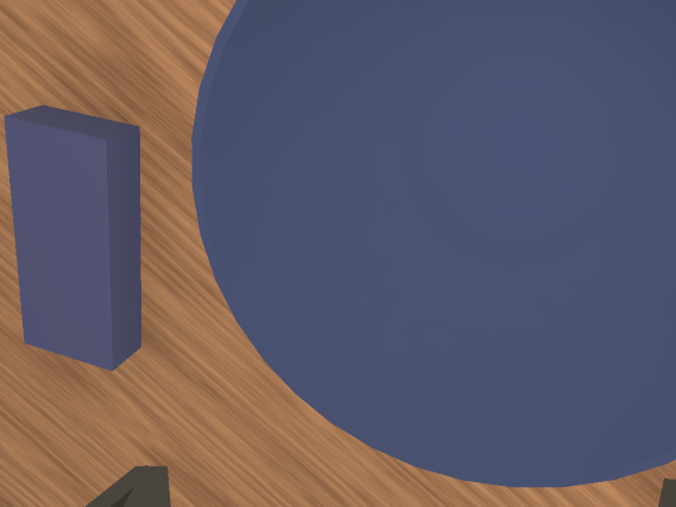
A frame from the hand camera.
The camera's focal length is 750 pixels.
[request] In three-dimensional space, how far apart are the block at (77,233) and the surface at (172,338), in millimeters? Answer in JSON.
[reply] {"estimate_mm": 63}
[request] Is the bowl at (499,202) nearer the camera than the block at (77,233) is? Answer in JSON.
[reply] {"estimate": true}
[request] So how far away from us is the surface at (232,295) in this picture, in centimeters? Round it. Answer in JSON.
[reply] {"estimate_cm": 23}
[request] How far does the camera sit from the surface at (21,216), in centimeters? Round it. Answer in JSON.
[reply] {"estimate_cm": 30}
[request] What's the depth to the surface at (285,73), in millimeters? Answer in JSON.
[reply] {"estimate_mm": 226}
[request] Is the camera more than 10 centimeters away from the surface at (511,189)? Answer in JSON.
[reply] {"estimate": true}
